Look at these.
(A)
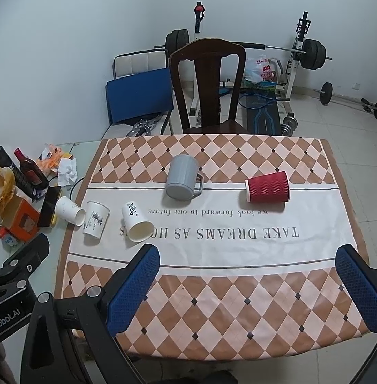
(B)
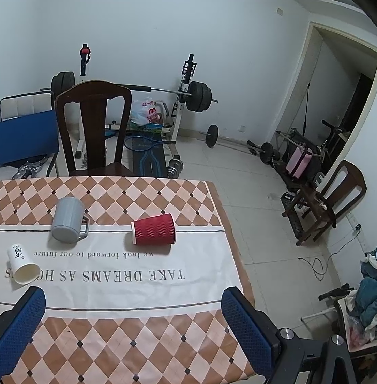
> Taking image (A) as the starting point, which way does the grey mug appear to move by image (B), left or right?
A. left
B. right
A. left
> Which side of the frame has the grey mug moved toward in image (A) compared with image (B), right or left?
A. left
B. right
B. right
